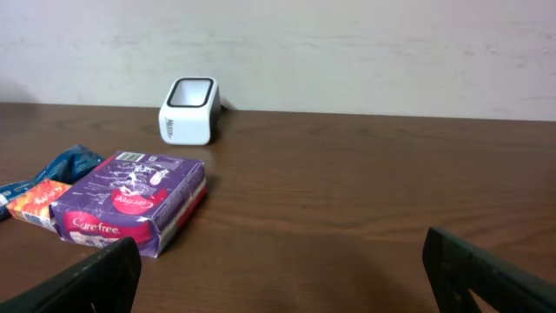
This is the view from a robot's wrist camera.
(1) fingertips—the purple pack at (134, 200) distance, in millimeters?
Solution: 233 mm away.
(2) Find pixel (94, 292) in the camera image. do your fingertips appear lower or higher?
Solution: In the camera image, the fingertips appear higher than pixel (94, 292).
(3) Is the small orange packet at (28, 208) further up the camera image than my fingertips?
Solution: Yes.
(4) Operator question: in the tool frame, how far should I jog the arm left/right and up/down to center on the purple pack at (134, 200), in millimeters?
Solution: To center the purple pack at (134, 200) on the tool axis, the gripper moves 142 mm to the left and 86 mm down.
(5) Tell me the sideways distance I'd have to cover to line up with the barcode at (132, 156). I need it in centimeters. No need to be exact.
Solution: Probably 18 cm to the left.
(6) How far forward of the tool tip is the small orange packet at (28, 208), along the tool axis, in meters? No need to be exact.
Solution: Something like 0.18 m.
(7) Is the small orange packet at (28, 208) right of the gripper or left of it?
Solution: Going by the photo, left.
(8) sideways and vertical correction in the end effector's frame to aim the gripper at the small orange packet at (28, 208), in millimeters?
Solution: Shift 277 mm to the left and 112 mm down.
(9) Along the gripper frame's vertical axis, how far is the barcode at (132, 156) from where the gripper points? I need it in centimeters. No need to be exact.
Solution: The gripper's vertical error to the barcode at (132, 156), expressed in its own frame, is 8 cm down.
